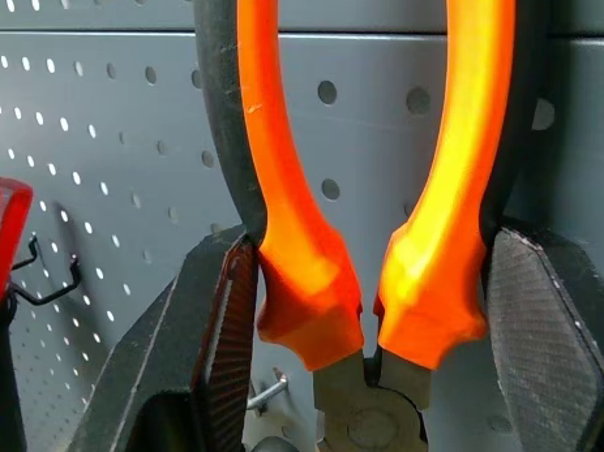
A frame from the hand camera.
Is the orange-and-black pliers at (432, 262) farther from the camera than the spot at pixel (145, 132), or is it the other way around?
The spot at pixel (145, 132).
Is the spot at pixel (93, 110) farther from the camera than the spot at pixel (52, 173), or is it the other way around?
The spot at pixel (52, 173).
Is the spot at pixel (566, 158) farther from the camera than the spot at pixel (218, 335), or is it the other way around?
The spot at pixel (566, 158).
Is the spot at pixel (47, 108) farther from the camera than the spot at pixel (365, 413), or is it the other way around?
The spot at pixel (47, 108).
